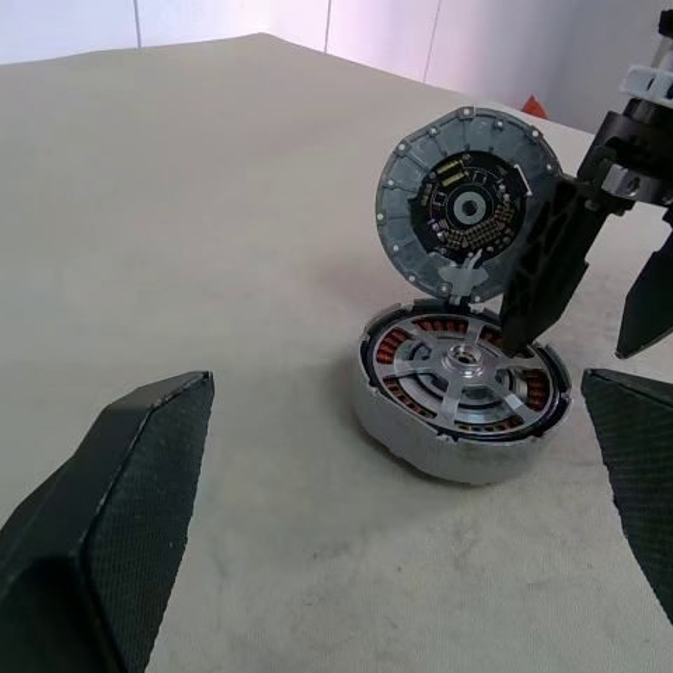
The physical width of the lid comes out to 6.7 cm.
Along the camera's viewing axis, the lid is 23.3 cm out.
